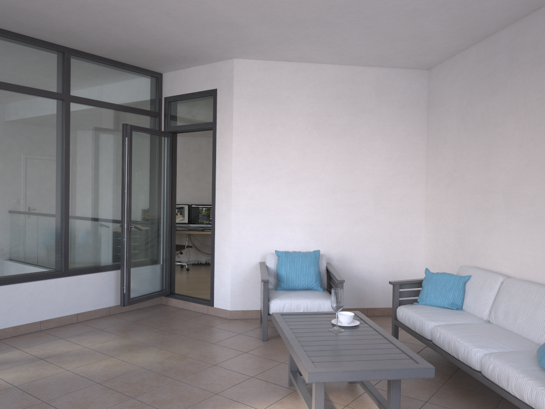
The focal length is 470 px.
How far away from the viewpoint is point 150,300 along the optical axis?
19.1 ft

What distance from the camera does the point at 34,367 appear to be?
3727 millimetres

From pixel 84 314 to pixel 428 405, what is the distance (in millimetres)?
3641

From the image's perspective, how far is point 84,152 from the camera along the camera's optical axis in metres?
5.13

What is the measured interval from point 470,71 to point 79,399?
4460mm

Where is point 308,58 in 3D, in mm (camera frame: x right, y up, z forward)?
(395, 1599, 5186)

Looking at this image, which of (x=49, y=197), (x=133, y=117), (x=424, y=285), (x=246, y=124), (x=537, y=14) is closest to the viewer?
(x=537, y=14)

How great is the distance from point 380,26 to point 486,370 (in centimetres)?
291

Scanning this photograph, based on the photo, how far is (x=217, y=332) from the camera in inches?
188

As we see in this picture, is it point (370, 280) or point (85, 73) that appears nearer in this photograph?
point (85, 73)

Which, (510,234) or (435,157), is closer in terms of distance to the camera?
(510,234)

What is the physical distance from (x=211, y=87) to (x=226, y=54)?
1.59ft

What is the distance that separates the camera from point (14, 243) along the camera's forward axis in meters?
4.56

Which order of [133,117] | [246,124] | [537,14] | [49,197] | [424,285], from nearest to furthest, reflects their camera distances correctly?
[537,14], [424,285], [49,197], [246,124], [133,117]

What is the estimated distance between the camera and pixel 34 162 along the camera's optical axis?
4.70 metres

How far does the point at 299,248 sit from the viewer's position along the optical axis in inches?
212

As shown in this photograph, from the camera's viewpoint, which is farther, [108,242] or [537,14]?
[108,242]

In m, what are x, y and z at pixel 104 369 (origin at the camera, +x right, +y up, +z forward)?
(-1.32, -1.30, 3.71)

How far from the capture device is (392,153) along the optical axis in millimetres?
5517

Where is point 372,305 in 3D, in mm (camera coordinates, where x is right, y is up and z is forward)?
(1167, -1179, 5518)

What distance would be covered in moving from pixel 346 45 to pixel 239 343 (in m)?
3.09

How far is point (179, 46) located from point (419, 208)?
128 inches

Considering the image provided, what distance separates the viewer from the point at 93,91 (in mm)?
5192
